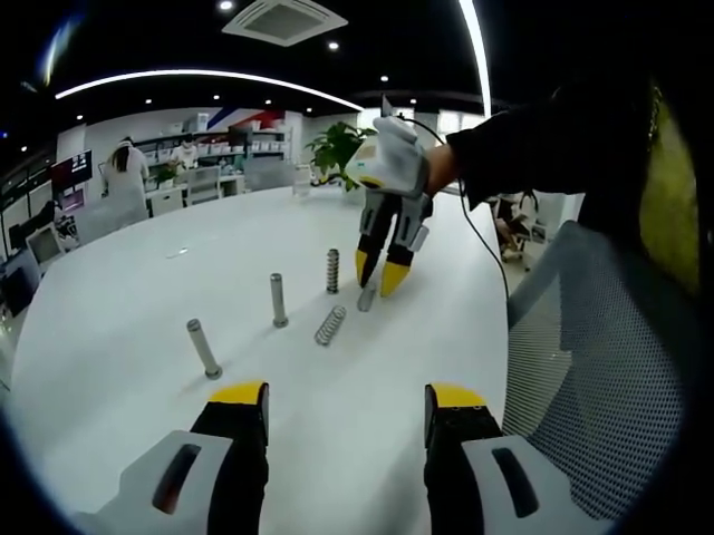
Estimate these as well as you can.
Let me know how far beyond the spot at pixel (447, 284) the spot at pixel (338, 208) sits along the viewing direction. 44.4 cm
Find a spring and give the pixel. (333, 271)
